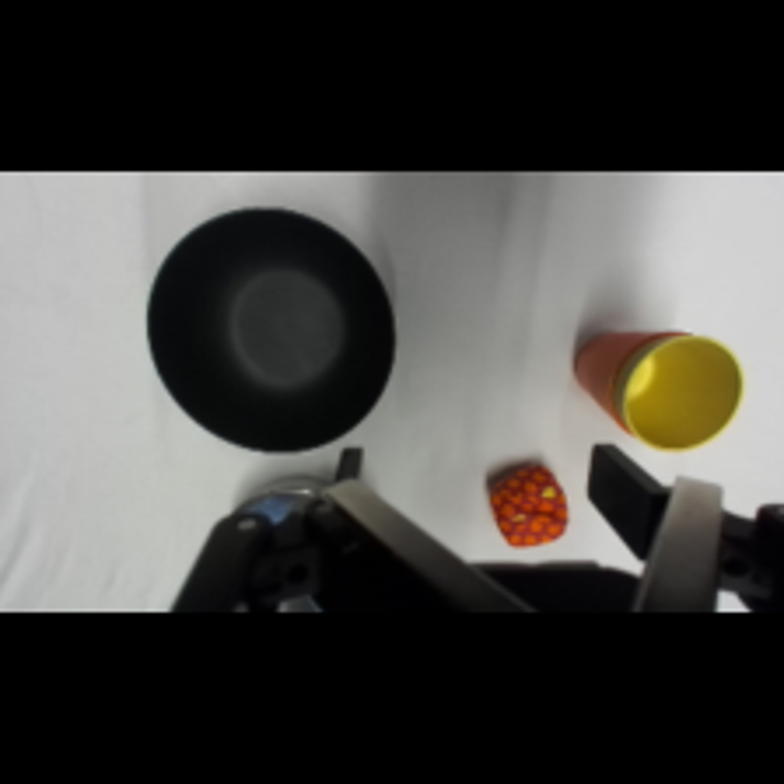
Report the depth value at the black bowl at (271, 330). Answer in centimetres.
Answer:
35.9 cm.
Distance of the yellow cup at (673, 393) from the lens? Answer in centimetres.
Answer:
32.5 cm.
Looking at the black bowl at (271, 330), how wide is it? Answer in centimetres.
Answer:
17.3 cm.
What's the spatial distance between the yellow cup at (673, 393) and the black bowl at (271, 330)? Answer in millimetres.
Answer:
325 mm.
